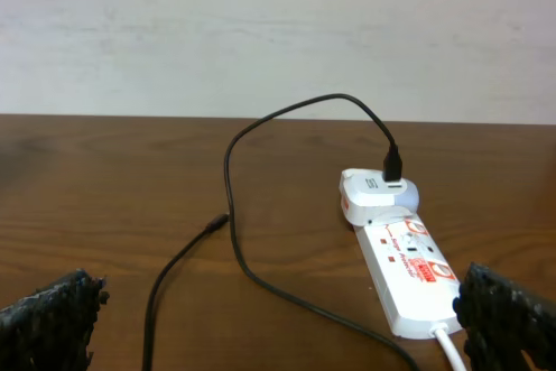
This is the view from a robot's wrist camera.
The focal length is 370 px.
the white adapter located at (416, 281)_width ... 6.1 centimeters.
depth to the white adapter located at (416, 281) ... 28.2 centimeters.
